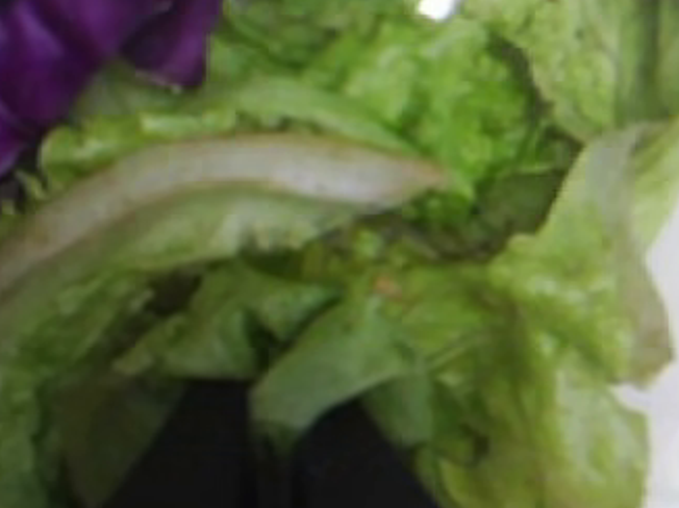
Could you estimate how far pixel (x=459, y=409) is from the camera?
about 12.0 centimeters
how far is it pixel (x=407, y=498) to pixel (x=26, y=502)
about 5.4 centimeters
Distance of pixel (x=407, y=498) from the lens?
about 8.8 centimeters
